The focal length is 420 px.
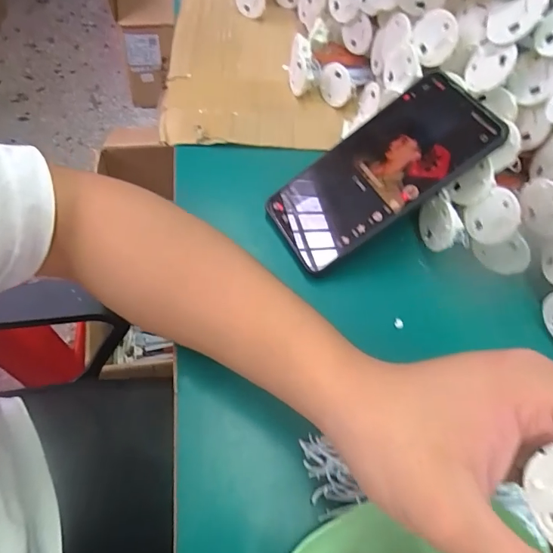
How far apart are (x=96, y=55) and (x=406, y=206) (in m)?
1.585

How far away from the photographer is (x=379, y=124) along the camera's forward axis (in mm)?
308

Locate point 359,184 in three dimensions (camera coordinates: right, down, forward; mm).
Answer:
(60, -68, 307)

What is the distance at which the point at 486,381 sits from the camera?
16.8 centimetres

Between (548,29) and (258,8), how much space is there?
0.302 m

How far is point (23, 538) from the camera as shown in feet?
1.125

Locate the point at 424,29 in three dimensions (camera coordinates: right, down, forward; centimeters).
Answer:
(11.4, -19.1, 31.6)

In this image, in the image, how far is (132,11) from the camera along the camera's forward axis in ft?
3.824

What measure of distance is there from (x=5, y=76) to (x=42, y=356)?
1135 millimetres

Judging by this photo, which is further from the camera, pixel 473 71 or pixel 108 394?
pixel 108 394

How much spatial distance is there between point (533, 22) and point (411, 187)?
5.26 inches

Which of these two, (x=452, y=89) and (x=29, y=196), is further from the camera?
(x=452, y=89)

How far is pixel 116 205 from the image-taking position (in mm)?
253

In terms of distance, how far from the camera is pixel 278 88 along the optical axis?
415 millimetres

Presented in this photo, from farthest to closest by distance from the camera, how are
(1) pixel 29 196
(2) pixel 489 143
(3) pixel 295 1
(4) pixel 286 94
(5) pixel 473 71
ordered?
1. (3) pixel 295 1
2. (4) pixel 286 94
3. (5) pixel 473 71
4. (2) pixel 489 143
5. (1) pixel 29 196

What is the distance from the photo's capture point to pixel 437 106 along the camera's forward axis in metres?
0.293

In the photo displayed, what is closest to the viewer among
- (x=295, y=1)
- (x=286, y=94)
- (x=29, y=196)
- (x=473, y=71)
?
(x=29, y=196)

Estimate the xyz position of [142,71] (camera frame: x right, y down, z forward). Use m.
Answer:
(-0.417, -0.638, 1.242)

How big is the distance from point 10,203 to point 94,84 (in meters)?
1.403

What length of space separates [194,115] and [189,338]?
23.0 centimetres

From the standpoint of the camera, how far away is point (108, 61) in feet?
4.857

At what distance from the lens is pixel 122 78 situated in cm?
145.2

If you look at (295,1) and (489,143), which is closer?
(489,143)
